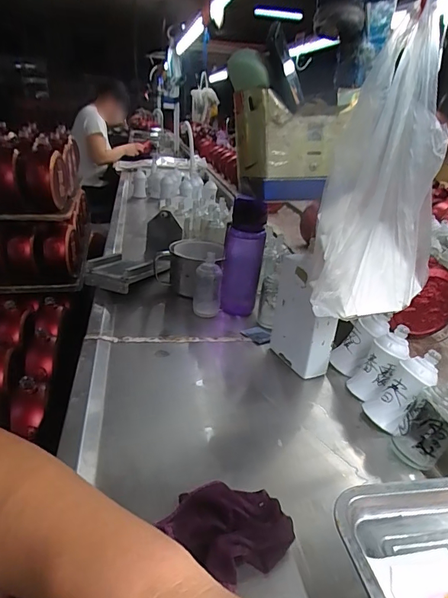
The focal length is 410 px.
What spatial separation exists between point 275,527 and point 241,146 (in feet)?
1.599

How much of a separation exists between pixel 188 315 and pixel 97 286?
0.672 ft

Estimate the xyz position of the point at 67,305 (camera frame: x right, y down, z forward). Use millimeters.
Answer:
(-402, 17, 1054)

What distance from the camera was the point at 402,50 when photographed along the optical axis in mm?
439

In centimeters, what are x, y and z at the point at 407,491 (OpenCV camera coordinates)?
(16.7, 17.5, 36.7)

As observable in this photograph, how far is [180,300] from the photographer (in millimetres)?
862

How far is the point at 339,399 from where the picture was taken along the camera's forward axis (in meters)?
0.627

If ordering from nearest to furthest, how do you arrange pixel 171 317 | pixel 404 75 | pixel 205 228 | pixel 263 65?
1. pixel 404 75
2. pixel 263 65
3. pixel 171 317
4. pixel 205 228

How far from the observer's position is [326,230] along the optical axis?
1.720ft

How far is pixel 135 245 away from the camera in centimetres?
123.9

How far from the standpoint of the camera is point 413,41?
43.3cm

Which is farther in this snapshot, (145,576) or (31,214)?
(31,214)

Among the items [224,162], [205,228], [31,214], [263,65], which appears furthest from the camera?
[224,162]

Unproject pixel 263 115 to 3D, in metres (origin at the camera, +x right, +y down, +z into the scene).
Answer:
(0.050, -0.232, 0.527)

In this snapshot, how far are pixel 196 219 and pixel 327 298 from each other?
32.66 inches

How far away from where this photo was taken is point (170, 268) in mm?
997

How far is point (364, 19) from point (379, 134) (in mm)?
189

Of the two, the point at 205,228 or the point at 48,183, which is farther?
the point at 205,228

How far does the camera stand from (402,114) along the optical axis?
1.421ft

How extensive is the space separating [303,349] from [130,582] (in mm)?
488

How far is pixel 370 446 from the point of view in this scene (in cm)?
53.0

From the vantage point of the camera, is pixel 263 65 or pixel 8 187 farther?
pixel 8 187

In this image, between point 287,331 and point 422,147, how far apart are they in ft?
1.079
